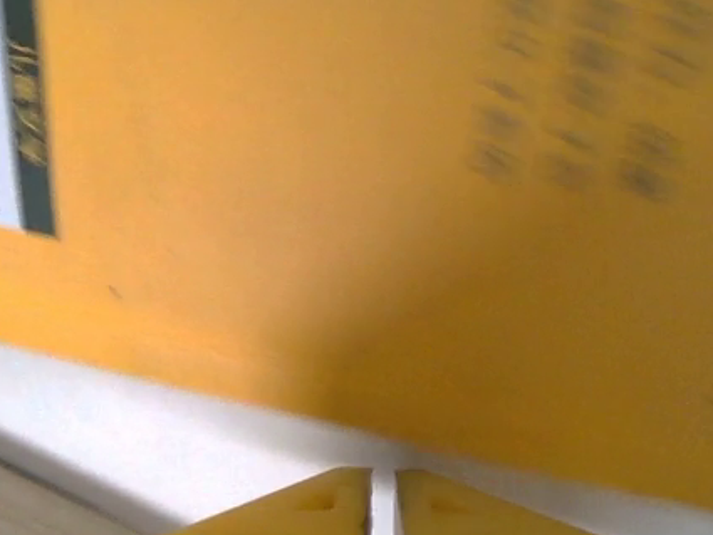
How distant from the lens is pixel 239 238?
0.252 feet

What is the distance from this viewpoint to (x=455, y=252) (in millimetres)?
70

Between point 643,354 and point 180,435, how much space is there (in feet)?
0.240

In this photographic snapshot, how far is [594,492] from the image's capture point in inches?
3.61

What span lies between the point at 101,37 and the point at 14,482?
3.34 inches

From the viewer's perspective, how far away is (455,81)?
0.211ft

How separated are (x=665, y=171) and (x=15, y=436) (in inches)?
4.46

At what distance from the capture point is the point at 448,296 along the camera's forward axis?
7.2 centimetres

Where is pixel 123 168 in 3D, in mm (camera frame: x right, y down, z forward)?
(-27, -12, 78)

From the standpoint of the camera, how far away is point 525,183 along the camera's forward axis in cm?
6.6

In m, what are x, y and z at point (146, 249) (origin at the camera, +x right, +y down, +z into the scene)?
(-0.025, -0.002, 0.081)

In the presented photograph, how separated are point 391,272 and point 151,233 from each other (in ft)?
0.097

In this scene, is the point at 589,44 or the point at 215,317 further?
the point at 215,317

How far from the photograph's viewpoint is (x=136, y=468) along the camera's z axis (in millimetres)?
113

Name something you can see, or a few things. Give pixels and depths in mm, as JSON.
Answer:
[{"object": "yellow book", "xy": [426, 166], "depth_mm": 68}]

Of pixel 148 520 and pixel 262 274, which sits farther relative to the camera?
pixel 148 520

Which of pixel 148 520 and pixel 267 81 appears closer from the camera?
pixel 267 81

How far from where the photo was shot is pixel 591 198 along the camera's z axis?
6.5 centimetres
